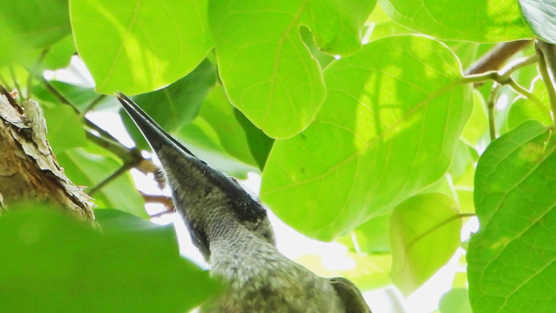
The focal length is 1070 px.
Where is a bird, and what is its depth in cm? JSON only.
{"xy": [275, 310], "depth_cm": 52.0}
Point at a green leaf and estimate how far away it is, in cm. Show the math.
Pixel: (371, 137)
Edges: (286, 220), (451, 52)
Size in the image = √((451 − 286)² + (220 − 52)²) = 235 px
Actual size ≈ 10.4 cm
Distance = focal length × actual size / size in the image = 1070 × 10.4 / 235 = 47.4 cm
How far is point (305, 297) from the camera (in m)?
0.53
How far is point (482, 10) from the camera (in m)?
0.42
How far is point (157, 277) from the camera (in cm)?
22.6
